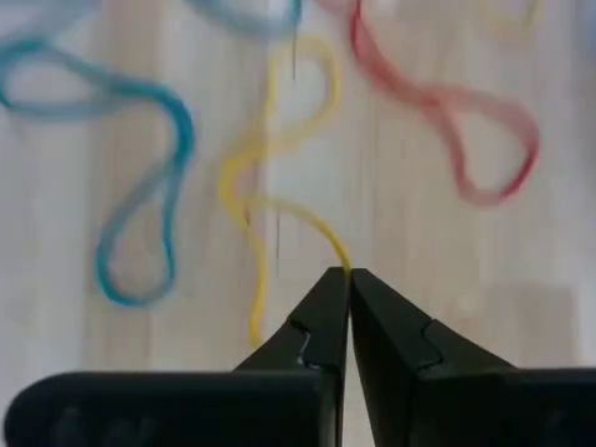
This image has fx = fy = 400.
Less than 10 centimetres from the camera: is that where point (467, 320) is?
No
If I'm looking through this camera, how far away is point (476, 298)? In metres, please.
0.166
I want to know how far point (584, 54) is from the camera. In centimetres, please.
18.0
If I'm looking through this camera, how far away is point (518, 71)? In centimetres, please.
17.8
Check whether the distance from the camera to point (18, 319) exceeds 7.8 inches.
No
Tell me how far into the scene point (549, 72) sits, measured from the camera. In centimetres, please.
17.8
